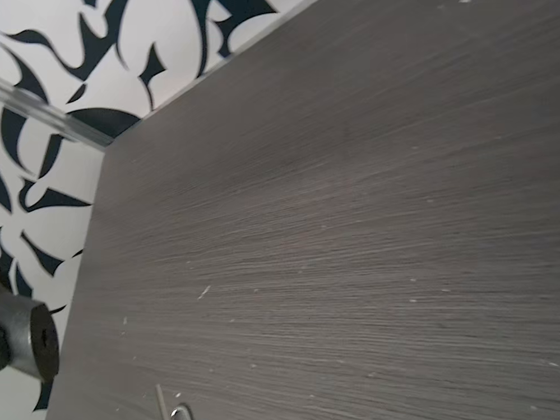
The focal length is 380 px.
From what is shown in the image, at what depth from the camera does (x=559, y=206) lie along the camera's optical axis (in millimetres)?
277

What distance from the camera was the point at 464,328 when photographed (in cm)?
28.1

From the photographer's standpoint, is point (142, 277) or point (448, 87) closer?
point (448, 87)

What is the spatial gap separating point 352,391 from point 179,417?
21.6 centimetres

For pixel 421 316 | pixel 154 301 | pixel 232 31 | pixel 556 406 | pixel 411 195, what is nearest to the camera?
pixel 556 406

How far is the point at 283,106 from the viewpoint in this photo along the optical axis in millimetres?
471

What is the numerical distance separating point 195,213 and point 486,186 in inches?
12.97

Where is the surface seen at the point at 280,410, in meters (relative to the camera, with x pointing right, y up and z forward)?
(-0.003, -0.167, 0.337)

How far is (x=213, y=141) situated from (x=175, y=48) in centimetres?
20.1

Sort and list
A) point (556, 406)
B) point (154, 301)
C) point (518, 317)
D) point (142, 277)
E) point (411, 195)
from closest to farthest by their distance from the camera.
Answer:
point (556, 406), point (518, 317), point (411, 195), point (154, 301), point (142, 277)

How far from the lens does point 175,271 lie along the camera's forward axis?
1.644 ft

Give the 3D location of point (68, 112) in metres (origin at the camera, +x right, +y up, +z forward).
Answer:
(-0.488, 0.213, 0.790)

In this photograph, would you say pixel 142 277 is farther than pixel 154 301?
Yes

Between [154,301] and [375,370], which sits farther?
[154,301]

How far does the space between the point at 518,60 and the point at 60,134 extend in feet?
2.750

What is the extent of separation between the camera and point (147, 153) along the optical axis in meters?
0.678

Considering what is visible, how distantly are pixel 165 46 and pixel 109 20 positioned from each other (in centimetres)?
9.6

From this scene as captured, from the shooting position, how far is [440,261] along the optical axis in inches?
11.97

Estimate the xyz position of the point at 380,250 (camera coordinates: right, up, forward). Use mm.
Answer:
(76, -32, 334)

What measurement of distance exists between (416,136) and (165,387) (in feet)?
1.213

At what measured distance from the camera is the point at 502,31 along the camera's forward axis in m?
0.339

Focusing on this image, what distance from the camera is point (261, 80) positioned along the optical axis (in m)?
0.514

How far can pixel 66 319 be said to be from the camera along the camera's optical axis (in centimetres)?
74.6
